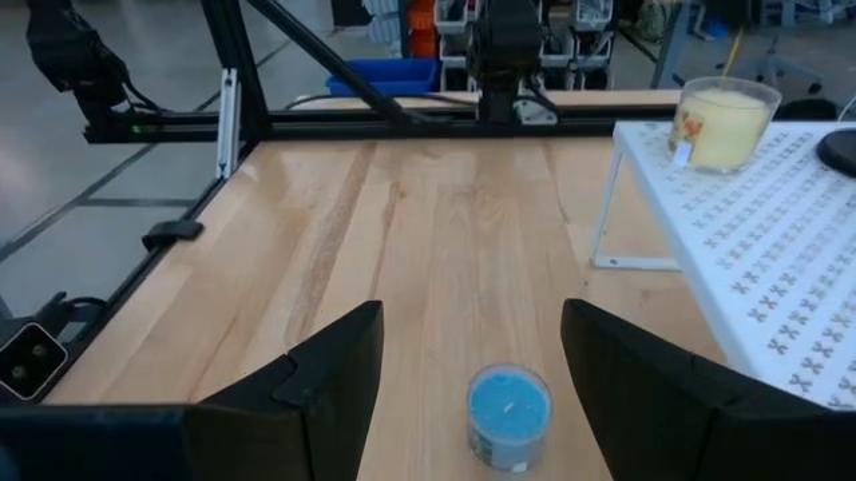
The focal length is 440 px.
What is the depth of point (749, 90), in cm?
26.4
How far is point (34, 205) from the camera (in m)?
2.226
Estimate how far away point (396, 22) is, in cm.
274.2
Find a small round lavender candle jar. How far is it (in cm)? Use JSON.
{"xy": [510, 406], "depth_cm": 26.1}
